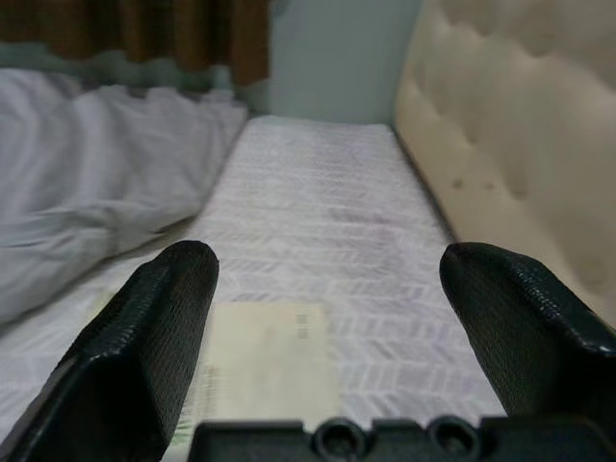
deeper object, point (563, 265) vs point (421, 429) - Point (563, 265).
depth to point (352, 388) - 41.5 cm.
point (421, 429) to point (546, 401) dist - 2.7 cm.
Euclidean point (339, 230)–point (563, 265) - 33.8 cm.
measured depth of point (583, 88) - 39.6 cm.
